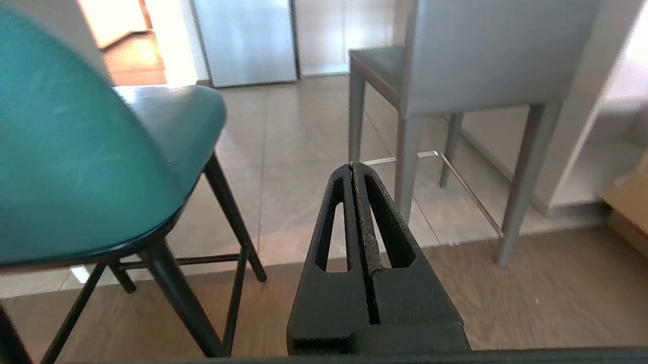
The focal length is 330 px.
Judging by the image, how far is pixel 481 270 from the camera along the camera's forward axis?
1.02 m

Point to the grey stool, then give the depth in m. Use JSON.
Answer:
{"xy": [481, 56], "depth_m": 0.624}

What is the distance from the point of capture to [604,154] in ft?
4.17

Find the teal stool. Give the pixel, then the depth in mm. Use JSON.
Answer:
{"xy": [86, 166], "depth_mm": 304}

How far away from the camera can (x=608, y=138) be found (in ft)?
4.47

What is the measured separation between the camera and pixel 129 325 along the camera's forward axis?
0.90 meters

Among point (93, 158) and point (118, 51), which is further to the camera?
point (118, 51)

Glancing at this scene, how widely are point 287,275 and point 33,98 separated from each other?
33.86 inches

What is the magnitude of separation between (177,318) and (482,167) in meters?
1.32

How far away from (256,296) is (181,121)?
0.64 meters

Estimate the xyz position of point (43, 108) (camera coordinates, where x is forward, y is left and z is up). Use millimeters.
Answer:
(257, 230, 62)

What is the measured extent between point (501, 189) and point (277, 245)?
3.048 feet

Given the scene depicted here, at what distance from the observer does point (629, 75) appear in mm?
870

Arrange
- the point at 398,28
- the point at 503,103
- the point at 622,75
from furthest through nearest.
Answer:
the point at 398,28 → the point at 622,75 → the point at 503,103

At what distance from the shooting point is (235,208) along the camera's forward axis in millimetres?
794

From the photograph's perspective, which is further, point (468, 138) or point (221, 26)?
point (221, 26)

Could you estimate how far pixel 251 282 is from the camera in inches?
39.73

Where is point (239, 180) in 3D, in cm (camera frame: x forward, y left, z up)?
(146.2, 40.2, 2.3)

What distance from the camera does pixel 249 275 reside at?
1.03m
